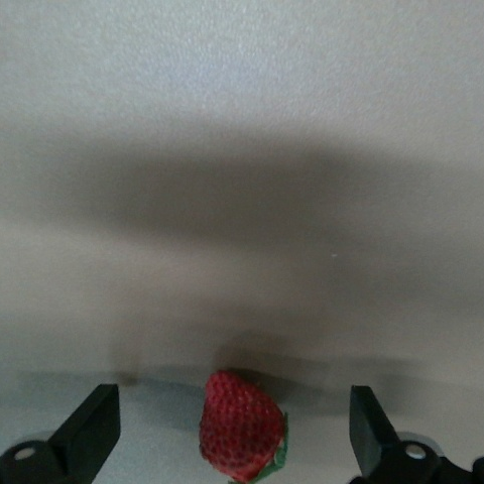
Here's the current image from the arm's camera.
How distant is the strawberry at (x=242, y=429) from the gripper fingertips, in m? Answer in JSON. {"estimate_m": 0.032}
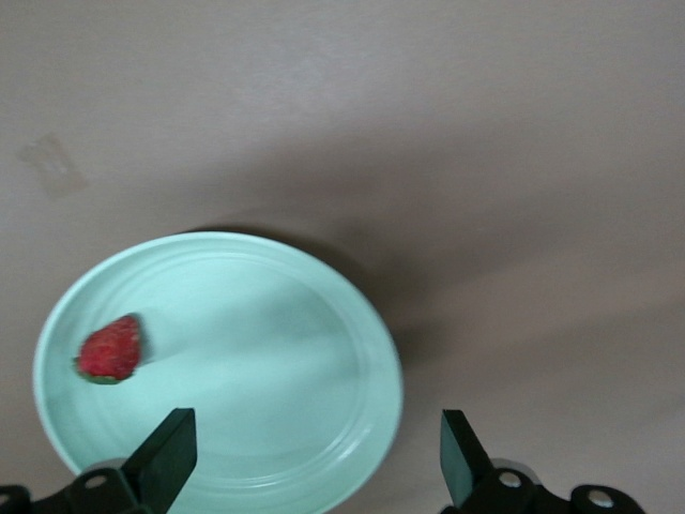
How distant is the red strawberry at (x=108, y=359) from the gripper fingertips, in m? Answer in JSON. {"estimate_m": 0.123}
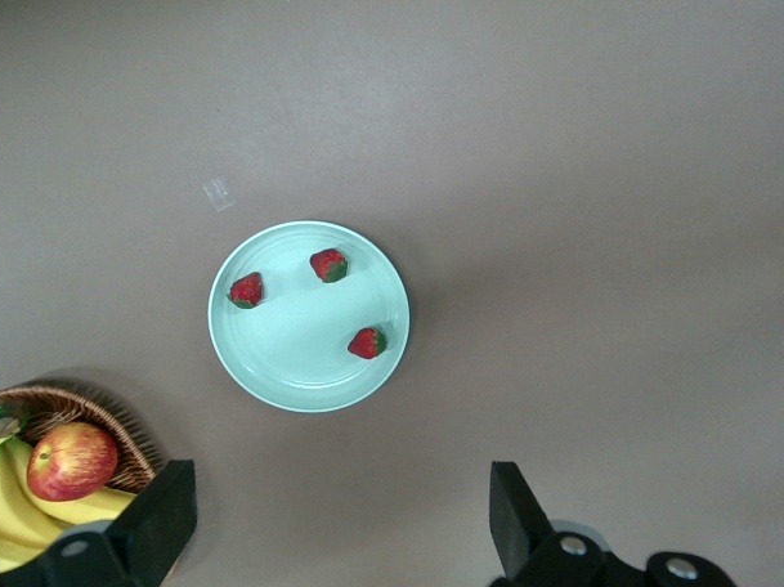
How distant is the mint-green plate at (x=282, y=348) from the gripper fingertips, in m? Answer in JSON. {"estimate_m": 0.363}
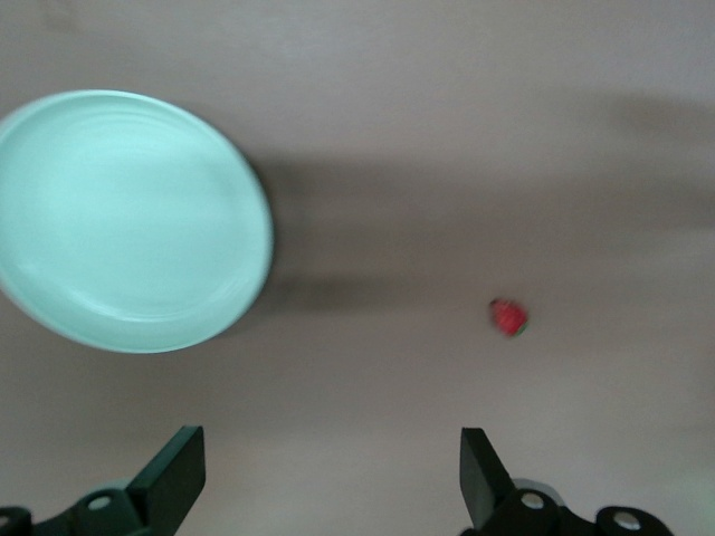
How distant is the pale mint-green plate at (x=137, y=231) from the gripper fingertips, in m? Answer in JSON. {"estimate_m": 0.253}
